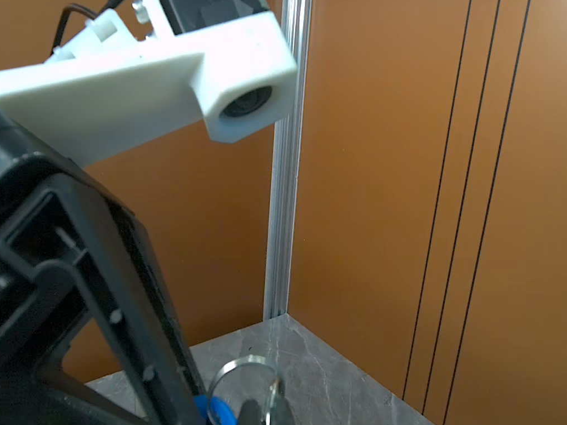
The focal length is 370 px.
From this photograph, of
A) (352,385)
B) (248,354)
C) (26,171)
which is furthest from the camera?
(248,354)

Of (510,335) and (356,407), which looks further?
(356,407)

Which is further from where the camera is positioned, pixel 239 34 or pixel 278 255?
pixel 278 255

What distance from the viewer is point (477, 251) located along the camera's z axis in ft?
1.82

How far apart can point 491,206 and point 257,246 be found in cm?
47.8

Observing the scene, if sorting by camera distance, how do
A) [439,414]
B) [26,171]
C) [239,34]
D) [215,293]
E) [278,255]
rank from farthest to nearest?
[278,255], [215,293], [439,414], [239,34], [26,171]

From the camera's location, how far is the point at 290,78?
12.7 cm

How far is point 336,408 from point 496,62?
0.55m

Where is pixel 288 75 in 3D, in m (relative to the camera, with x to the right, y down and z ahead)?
(0.001, -0.043, 0.125)

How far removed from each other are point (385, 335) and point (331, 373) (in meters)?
0.13

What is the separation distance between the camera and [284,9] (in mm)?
753

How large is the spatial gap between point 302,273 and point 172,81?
2.475 feet

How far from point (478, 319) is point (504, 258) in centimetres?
9.6

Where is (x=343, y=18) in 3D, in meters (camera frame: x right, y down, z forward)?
(0.109, -0.338, 0.693)

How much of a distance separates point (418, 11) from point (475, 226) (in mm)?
317

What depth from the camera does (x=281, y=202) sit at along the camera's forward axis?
0.84 meters

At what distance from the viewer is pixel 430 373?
63.2 centimetres

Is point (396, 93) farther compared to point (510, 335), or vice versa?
point (396, 93)

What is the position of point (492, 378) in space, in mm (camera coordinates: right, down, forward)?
(296, 221, 555)

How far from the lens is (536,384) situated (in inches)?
20.26

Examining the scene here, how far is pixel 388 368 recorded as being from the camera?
69.5 centimetres

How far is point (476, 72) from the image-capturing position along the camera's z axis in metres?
0.53

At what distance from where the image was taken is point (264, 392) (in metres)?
0.66
